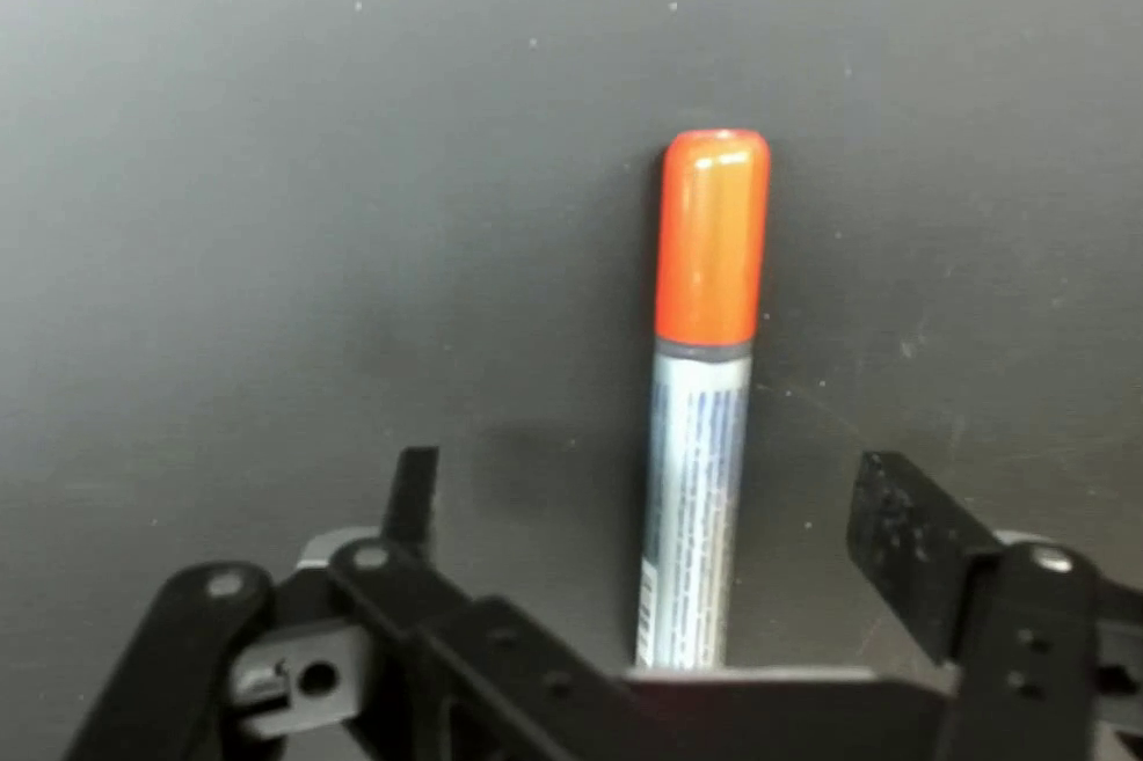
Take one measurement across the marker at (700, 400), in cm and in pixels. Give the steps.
Real size ≈ 1.8 cm
Opposite edges: (650, 397), (747, 403)
Apparent size = √((747 − 650)² + (403 − 397)²) = 97 px
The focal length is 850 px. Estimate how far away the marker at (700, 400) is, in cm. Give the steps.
Depth = focal length × real size / apparent size = 850 × 1.8 / 97 = 15.8 cm
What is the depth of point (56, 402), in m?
0.174
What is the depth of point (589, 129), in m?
0.156
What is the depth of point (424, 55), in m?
0.151
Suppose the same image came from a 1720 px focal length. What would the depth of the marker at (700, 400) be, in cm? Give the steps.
Depth = focal length × real size / apparent size = 1720 × 1.8 / 97 = 31.9 cm
